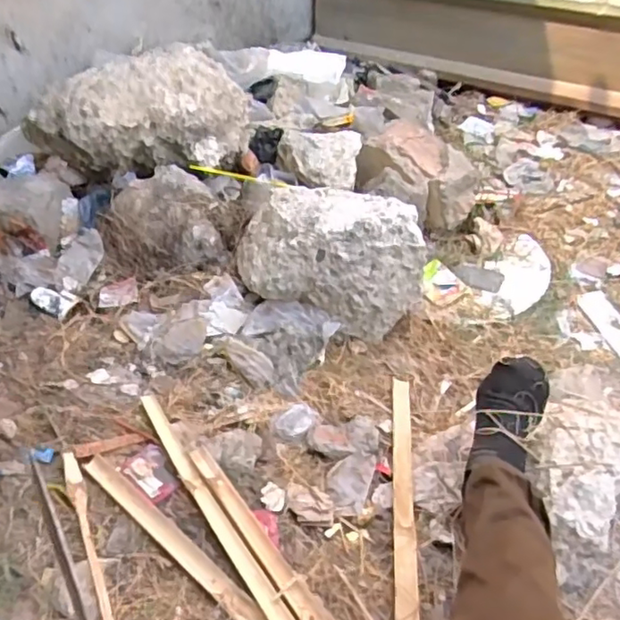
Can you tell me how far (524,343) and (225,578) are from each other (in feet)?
2.169

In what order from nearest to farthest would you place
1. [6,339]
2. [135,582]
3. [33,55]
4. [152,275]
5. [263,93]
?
[135,582]
[6,339]
[152,275]
[33,55]
[263,93]

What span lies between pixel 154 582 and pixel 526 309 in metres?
0.821

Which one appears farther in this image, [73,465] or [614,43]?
[614,43]

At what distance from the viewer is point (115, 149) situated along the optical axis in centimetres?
125.6

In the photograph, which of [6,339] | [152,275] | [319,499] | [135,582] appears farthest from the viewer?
[152,275]

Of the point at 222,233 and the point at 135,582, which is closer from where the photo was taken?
the point at 135,582

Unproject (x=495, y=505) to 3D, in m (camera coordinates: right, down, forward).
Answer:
(0.229, 0.241, 0.751)

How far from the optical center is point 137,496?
87.6 centimetres

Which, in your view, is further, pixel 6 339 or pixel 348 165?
pixel 348 165

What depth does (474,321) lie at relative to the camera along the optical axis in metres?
1.156

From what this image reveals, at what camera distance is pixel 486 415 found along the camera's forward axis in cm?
84.3

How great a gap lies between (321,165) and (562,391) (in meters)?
0.658

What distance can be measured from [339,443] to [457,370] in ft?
0.888

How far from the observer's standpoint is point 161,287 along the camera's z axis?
1.181 meters

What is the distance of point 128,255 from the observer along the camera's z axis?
3.942ft

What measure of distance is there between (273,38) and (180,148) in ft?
2.813

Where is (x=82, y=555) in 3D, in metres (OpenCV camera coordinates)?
(-0.301, 0.324, 0.804)

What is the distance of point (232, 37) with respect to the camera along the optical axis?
180.5 cm

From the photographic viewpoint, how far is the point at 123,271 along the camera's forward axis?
1216mm

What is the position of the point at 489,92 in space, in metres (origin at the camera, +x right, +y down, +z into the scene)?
(0.528, -0.641, 1.794)

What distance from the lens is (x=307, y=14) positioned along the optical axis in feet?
6.469

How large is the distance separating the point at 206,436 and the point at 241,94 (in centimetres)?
77.7
